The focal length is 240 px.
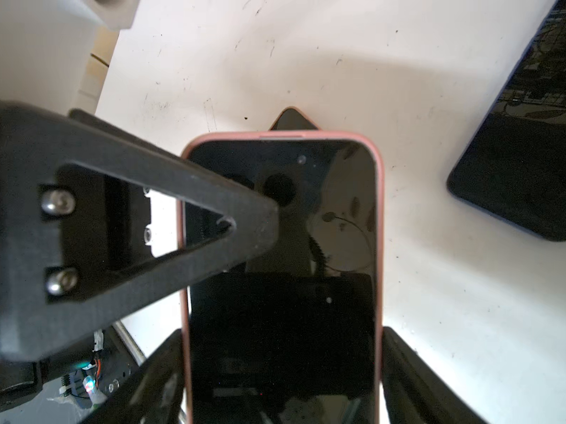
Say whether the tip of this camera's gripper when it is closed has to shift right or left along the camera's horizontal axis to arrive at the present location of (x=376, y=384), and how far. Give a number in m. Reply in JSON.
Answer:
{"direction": "right", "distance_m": 0.036}

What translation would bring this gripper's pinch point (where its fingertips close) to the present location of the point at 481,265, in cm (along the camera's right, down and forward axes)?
(13.4, -1.5, 6.5)

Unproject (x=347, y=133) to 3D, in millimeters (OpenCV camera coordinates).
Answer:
(23, -26, 84)

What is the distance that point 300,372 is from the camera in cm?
8.9

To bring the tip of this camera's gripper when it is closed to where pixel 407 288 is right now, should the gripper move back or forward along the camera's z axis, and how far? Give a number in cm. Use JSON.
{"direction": "forward", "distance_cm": 8.4}

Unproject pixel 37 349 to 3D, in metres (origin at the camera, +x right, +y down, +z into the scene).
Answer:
(-0.065, 0.034, 0.064)

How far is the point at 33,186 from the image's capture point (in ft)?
0.201

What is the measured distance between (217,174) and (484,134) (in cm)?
17.7

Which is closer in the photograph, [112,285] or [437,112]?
[112,285]

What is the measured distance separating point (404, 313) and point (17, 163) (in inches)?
8.44

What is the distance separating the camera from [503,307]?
0.153 m

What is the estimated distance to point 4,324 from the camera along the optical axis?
0.201ft

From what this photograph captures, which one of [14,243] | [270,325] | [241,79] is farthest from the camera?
[241,79]

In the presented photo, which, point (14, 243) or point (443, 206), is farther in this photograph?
point (443, 206)

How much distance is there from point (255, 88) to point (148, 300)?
0.804 feet

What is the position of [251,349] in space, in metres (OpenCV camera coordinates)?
(-0.012, 0.048, 0.089)

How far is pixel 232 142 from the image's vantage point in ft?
0.276

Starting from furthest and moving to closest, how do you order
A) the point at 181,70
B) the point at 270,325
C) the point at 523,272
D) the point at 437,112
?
1. the point at 181,70
2. the point at 437,112
3. the point at 523,272
4. the point at 270,325

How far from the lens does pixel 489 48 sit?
0.165 metres

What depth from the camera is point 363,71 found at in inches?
8.11

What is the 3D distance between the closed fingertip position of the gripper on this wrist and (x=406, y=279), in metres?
0.127

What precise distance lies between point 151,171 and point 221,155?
0.078 feet

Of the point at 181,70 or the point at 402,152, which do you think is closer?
the point at 402,152

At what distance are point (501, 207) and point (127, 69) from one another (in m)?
0.521

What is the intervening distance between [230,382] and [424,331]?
0.148m

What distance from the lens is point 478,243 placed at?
0.161 metres

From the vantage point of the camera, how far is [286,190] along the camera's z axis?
0.283 feet
